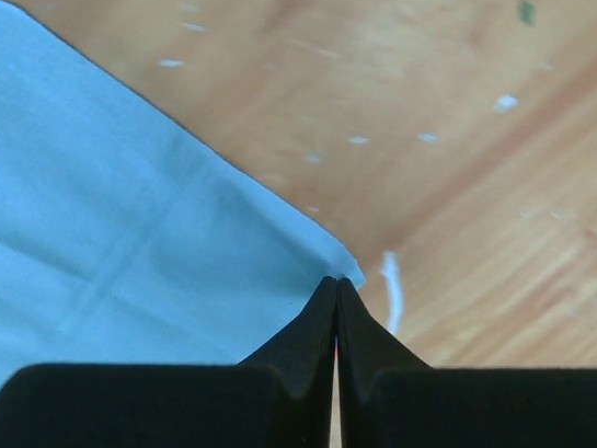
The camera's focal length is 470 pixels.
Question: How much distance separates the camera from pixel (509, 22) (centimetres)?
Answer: The camera is separated from pixel (509, 22) by 12.9cm.

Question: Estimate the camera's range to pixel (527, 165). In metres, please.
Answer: Pixel (527, 165) appears at a camera distance of 0.149m.

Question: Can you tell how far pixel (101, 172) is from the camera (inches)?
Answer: In this image, the depth of pixel (101, 172) is roughly 5.2in.

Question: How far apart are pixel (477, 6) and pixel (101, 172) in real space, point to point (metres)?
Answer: The real-world distance between pixel (477, 6) and pixel (101, 172) is approximately 0.112m.

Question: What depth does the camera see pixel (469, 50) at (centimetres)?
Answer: Looking through the camera, pixel (469, 50) is about 13.1cm away.

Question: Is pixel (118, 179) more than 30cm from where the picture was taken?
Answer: No

